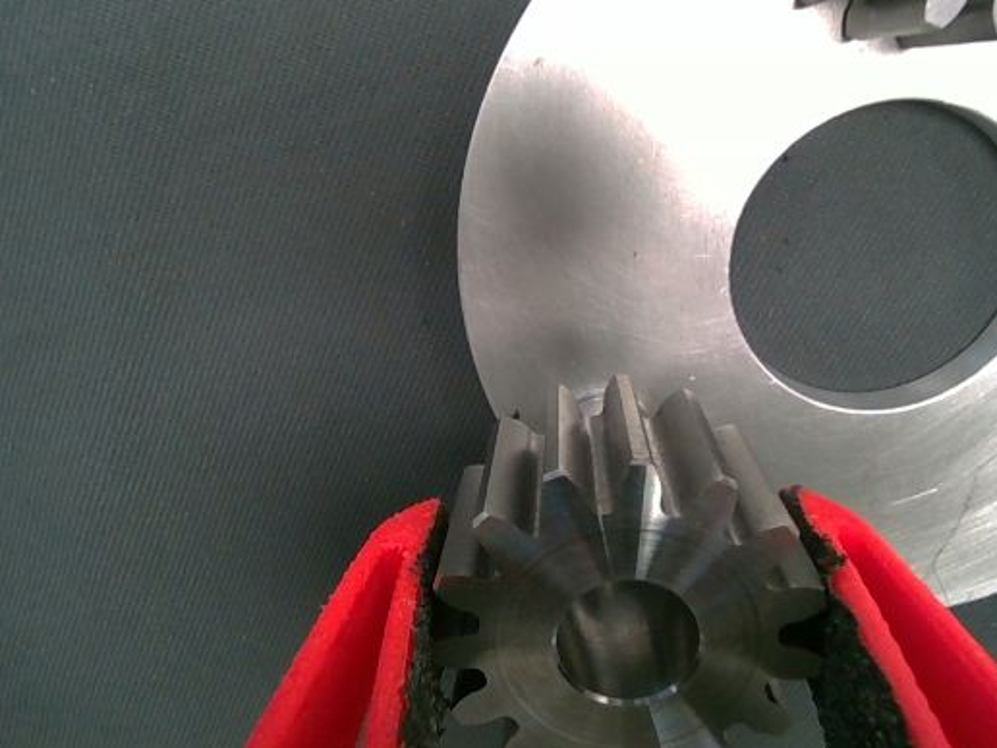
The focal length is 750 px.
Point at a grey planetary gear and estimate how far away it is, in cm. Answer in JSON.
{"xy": [628, 567], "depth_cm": 7.7}
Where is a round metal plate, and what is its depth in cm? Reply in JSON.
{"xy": [663, 70], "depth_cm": 10.4}
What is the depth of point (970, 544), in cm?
12.7
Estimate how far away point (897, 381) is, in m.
0.12
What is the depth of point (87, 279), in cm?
12.1
